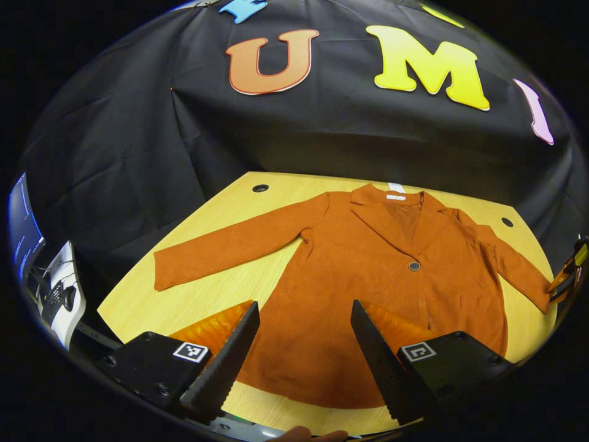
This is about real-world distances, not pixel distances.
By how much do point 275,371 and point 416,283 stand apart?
0.838ft

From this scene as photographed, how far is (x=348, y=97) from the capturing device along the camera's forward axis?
0.411 m

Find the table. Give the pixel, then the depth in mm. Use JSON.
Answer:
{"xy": [175, 306], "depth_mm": 264}

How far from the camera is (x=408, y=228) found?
1.246ft

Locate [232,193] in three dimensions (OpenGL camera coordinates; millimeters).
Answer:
(-206, 102, -619)

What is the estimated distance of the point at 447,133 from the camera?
355 mm

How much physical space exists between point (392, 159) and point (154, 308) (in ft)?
2.311

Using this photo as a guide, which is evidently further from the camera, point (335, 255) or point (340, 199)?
point (340, 199)

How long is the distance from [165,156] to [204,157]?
17.0 centimetres

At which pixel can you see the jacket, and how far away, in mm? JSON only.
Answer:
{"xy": [365, 288], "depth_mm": 271}

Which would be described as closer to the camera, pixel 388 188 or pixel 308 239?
pixel 308 239

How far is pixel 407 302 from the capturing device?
0.230 m

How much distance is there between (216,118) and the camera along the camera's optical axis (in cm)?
58.1

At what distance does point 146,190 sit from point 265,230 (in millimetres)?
610

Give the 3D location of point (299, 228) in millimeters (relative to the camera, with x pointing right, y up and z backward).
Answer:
(11, -17, -421)

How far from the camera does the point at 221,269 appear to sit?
33.7cm

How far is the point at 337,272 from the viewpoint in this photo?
30.9 centimetres

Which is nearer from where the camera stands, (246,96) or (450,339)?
(450,339)

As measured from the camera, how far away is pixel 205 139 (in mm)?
664
